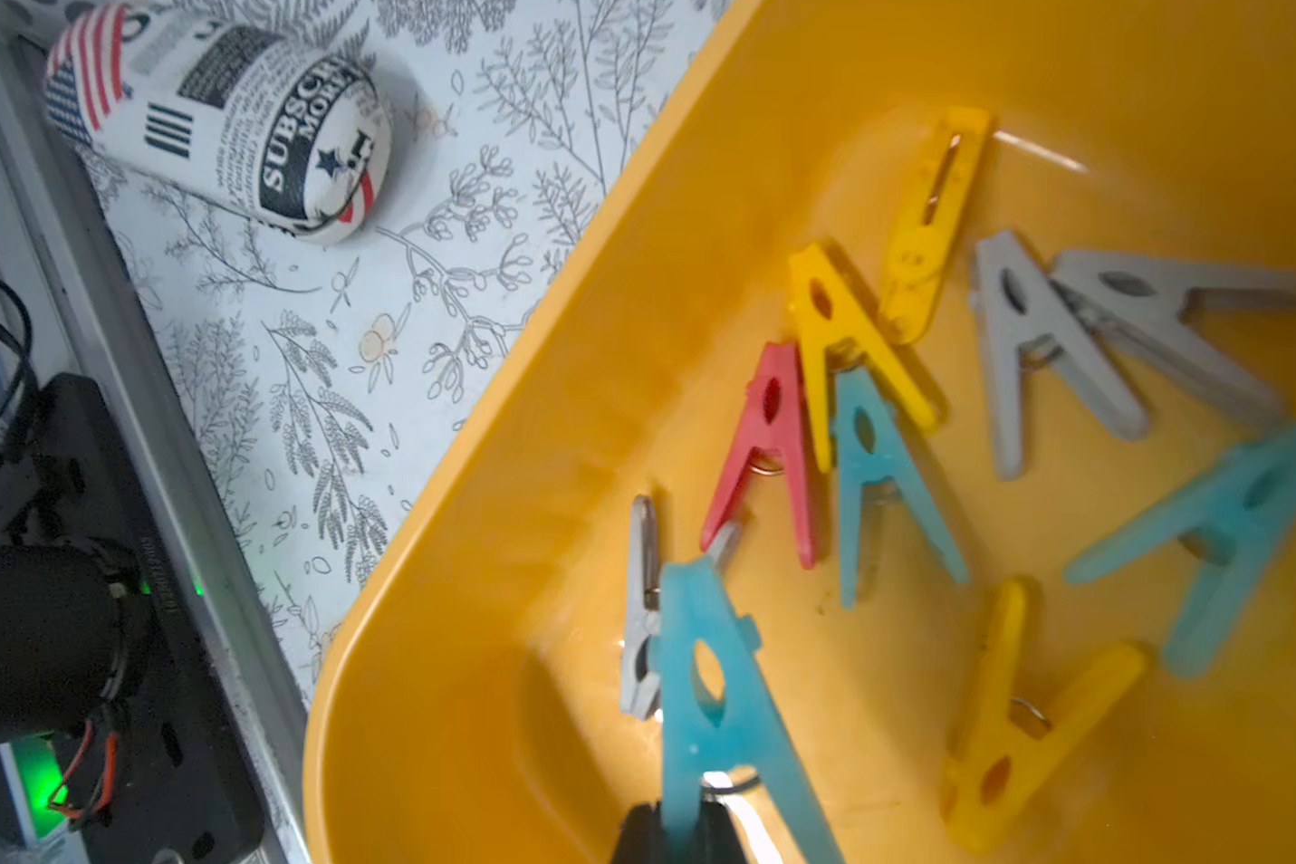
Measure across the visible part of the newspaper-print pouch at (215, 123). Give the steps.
Physical span ≈ 5.8 cm
Edges: (189, 190), (254, 25)
Apparent span = √((254 − 189)² + (190 − 25)²) = 177 px
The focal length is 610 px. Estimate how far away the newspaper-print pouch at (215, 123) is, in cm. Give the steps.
Depth = focal length × physical span ÷ apparent span = 610 × 5.8 ÷ 177 = 20.0 cm
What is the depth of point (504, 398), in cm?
12.5
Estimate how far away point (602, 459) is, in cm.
16.8
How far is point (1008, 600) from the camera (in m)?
0.143
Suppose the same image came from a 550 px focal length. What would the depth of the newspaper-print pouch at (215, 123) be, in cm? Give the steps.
Depth = focal length × physical span ÷ apparent span = 550 × 5.8 ÷ 177 = 18.0 cm
